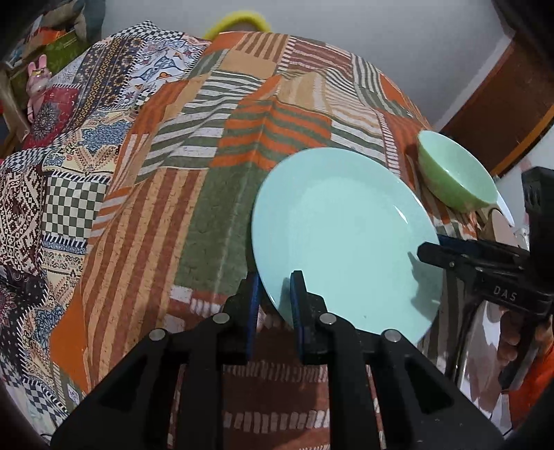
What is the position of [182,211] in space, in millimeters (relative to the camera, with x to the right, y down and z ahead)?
(-76, -10, 158)

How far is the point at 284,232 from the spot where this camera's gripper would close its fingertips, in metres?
0.030

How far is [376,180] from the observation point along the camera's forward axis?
180 millimetres

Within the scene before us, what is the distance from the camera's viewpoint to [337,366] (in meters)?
0.053

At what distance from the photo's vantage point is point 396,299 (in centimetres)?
14.0

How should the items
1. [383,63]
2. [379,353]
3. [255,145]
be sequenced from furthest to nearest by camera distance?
1. [383,63]
2. [255,145]
3. [379,353]

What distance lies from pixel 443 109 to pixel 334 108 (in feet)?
7.566

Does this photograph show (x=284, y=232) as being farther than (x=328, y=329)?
Yes

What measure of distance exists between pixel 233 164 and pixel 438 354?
0.817 feet

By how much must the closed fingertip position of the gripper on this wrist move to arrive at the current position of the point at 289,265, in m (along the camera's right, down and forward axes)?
(0.008, -0.009, -0.003)

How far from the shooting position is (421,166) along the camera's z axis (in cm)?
21.5

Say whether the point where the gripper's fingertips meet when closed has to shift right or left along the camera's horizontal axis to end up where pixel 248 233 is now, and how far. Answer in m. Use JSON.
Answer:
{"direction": "left", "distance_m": 0.019}

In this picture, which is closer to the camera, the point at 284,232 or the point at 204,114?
the point at 284,232

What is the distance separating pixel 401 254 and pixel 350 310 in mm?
74

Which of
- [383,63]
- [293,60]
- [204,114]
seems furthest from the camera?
[383,63]

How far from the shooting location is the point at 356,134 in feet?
0.756

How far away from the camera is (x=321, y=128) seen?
0.215 metres

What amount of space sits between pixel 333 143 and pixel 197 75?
0.323 m

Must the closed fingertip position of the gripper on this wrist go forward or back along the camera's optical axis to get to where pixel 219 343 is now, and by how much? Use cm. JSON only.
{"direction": "back", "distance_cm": 6.4}

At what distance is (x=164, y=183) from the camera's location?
17.1 cm

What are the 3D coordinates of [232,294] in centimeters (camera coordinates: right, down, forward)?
(-2.7, 4.3, 12.2)

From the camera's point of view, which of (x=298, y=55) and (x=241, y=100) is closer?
(x=241, y=100)

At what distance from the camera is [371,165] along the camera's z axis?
18.0cm

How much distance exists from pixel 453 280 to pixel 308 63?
0.539 meters

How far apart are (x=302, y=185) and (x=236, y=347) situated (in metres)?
0.117

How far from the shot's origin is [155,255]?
145mm

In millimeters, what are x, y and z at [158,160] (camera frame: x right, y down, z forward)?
(-134, -71, 204)
